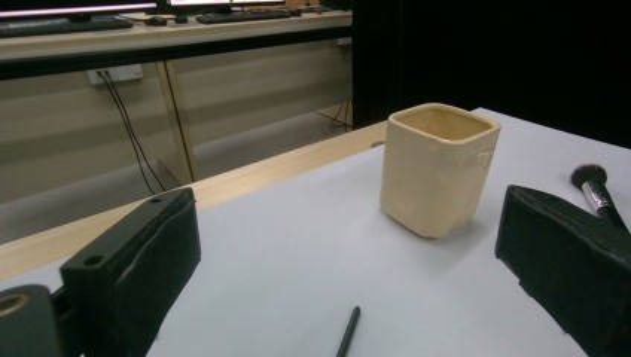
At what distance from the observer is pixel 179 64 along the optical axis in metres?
1.282

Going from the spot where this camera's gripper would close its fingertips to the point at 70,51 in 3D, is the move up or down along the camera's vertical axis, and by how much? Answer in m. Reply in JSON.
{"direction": "up", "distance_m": 0.329}

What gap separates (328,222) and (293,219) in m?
0.037

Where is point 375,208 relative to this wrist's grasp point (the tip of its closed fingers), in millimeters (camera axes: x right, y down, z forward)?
(57, 28, 248)

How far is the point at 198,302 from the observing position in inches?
10.12

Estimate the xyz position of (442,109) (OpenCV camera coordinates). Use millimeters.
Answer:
(133, -72, 334)

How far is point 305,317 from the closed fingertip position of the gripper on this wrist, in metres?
0.167

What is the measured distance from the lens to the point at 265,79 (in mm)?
1551

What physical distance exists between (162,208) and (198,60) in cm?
140.8

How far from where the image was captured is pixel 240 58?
4.692 feet

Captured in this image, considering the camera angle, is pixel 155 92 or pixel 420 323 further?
pixel 155 92

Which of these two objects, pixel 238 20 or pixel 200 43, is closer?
pixel 200 43

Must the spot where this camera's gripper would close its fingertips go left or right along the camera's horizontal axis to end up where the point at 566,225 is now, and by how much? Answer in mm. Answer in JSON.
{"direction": "right", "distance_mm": 38}

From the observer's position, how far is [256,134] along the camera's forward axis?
1991 mm

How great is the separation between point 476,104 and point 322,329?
1161 mm

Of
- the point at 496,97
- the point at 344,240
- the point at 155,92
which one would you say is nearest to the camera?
the point at 344,240

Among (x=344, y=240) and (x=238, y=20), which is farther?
(x=238, y=20)

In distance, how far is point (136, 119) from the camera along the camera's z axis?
1.248m

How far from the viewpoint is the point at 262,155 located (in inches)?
73.71

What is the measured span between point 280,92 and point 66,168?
956 mm

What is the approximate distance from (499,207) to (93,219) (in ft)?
1.557

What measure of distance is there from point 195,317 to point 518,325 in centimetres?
24.4

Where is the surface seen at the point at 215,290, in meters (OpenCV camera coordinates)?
(-0.083, 0.094, 0.267)

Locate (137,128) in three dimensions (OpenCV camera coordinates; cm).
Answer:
(-70.0, -19.6, 126.6)

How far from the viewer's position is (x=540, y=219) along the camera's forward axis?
0.068 m

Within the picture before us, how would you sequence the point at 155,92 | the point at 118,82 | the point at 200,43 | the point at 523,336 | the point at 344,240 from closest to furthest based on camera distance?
the point at 523,336
the point at 344,240
the point at 200,43
the point at 118,82
the point at 155,92

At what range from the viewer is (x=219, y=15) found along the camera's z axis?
59.12 inches
